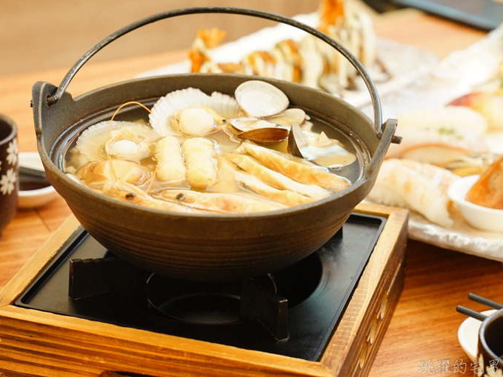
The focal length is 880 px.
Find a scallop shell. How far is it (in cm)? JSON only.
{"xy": [188, 101], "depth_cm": 60.5}
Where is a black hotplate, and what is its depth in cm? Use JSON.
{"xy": [212, 302], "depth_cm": 55.7}
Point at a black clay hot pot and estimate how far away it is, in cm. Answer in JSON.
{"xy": [203, 231], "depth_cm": 44.4}
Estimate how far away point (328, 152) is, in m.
0.558
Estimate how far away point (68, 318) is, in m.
0.498
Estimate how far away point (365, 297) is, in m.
0.519
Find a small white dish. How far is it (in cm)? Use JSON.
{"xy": [34, 194], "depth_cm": 69.0}
